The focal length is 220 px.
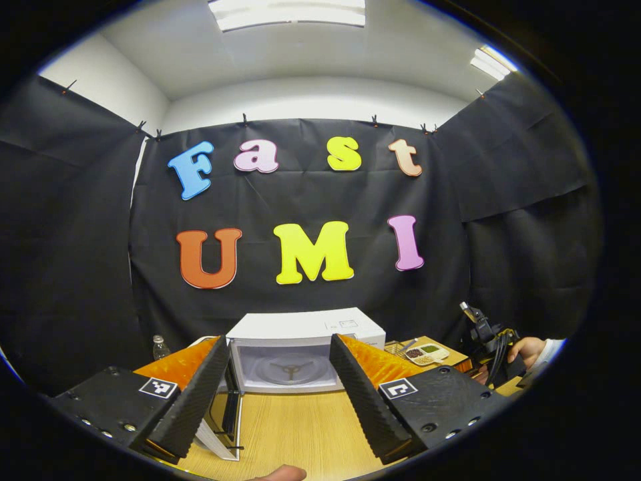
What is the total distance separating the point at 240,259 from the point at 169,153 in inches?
32.86

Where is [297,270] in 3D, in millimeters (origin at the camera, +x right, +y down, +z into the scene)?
(-98, 147, 915)

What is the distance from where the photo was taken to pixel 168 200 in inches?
34.10

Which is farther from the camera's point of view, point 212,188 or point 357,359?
point 212,188

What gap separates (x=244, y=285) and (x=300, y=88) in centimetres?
192.0

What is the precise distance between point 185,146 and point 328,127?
2.744ft

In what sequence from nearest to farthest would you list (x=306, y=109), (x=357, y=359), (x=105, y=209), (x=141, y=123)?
(x=357, y=359), (x=105, y=209), (x=141, y=123), (x=306, y=109)

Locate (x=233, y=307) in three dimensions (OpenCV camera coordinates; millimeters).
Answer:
(-373, 338, 833)

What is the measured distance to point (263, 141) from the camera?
1.01 metres

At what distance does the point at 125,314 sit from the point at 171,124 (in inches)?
73.64

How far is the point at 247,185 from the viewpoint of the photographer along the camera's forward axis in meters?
0.96

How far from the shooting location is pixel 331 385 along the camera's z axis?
456mm

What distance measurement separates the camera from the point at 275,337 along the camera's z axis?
0.44 meters

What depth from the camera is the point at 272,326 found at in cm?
54.3

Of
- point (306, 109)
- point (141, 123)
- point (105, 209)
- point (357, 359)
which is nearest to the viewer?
point (357, 359)

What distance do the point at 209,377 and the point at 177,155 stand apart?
49.76 inches

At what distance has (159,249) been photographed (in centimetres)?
81.2

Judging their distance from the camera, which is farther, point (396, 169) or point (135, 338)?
point (396, 169)

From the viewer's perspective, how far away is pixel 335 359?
0.435ft

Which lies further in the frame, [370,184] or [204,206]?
[370,184]

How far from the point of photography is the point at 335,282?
918 mm

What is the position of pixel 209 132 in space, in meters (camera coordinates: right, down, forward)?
(-0.617, -0.733, 0.973)

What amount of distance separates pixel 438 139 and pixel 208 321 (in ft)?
5.84
